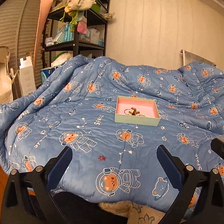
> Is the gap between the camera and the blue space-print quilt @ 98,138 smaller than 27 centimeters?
No
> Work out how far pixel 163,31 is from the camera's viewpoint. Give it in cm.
105.2 centimeters
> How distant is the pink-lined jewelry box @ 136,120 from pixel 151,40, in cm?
137.4 centimeters
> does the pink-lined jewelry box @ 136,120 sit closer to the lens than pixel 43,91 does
Yes
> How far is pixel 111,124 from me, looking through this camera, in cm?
43.4 centimeters
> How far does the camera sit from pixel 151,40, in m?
1.186 meters
